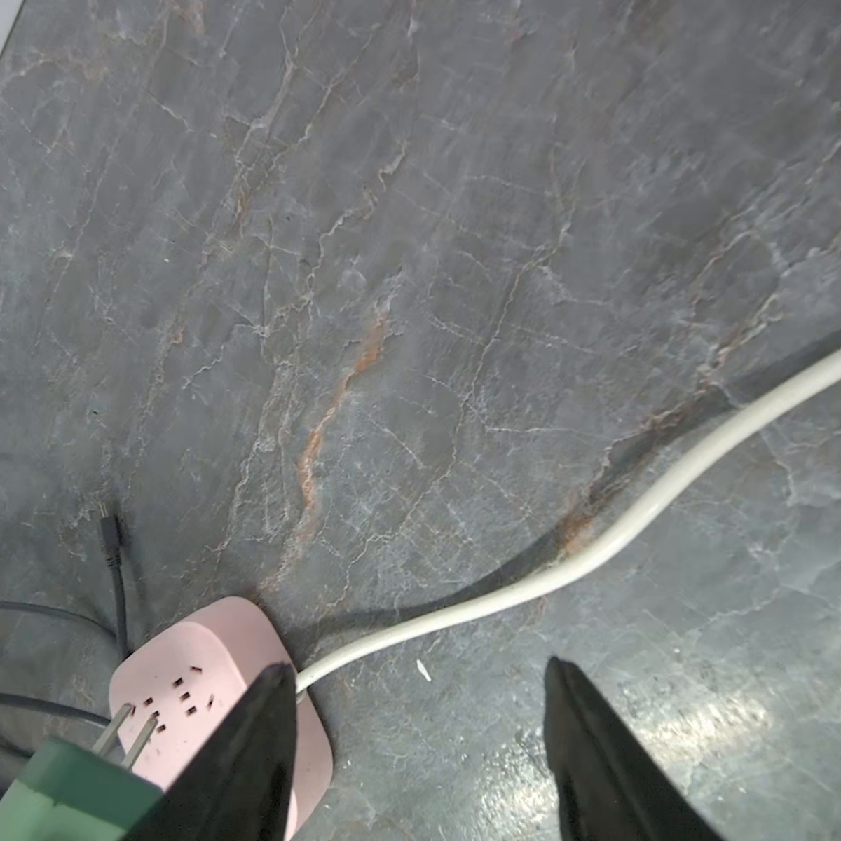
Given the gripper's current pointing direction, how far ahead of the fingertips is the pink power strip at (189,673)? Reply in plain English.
I'd say 7.5 cm.
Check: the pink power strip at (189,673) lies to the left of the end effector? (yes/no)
Yes.
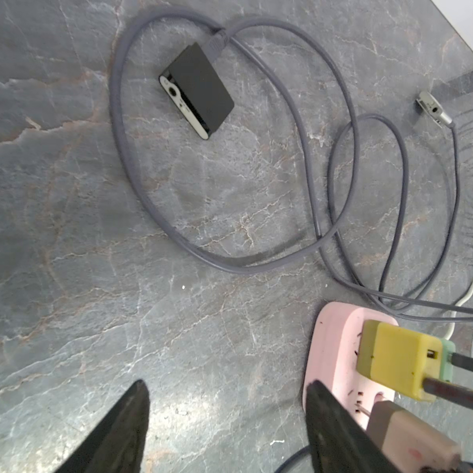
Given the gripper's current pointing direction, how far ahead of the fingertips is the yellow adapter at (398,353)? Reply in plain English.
I'd say 7.2 cm.
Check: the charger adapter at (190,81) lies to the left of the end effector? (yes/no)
Yes.
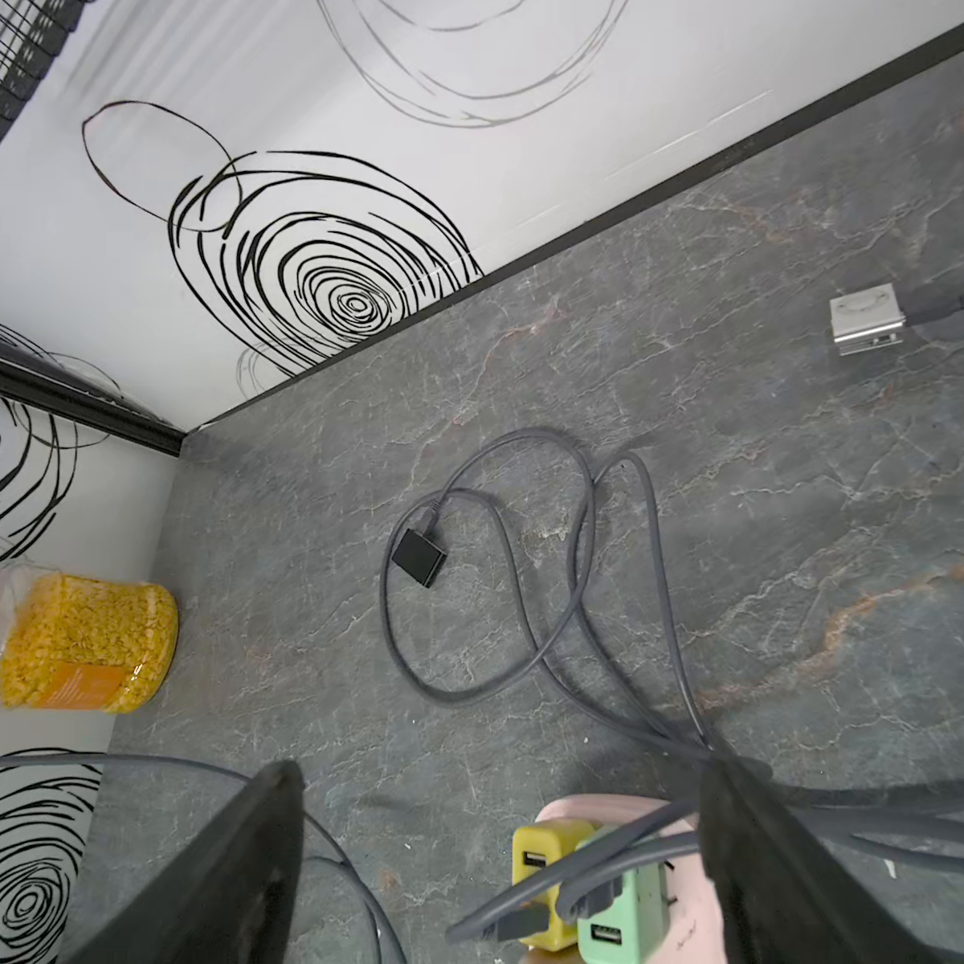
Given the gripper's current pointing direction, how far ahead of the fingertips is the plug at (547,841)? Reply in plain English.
I'd say 8.1 cm.
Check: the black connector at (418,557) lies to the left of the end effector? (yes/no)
Yes.
